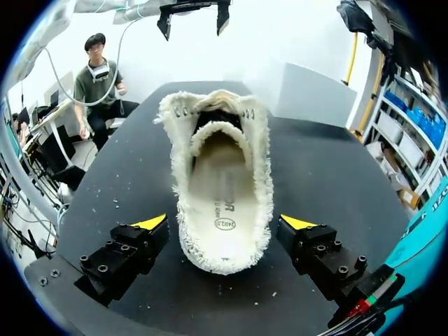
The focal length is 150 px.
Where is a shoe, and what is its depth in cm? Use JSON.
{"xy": [231, 245], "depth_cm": 9.7}
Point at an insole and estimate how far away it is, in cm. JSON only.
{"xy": [221, 213], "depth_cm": 11.8}
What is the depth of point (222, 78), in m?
1.341
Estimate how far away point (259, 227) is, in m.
0.094
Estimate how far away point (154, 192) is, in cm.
16.2
